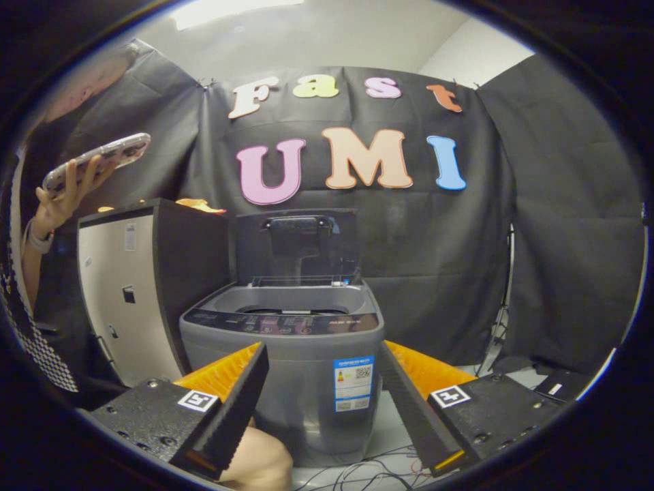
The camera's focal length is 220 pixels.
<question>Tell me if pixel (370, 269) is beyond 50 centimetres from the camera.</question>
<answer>Yes.</answer>
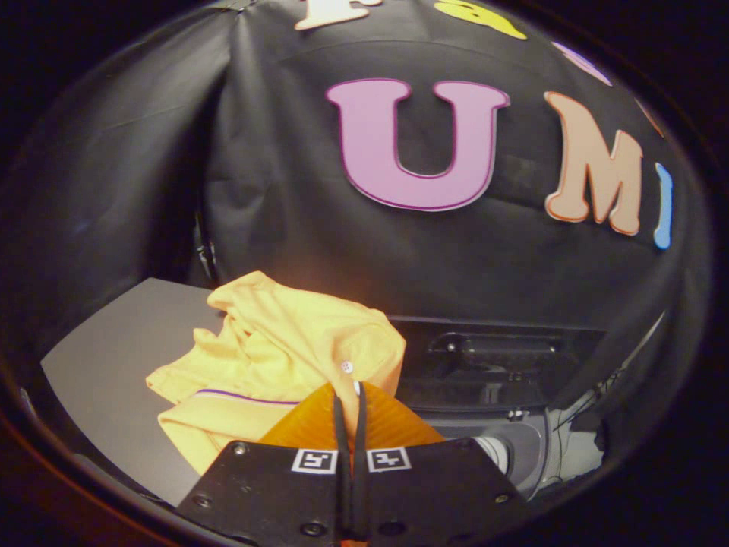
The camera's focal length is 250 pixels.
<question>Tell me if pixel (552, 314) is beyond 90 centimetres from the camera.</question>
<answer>No.</answer>
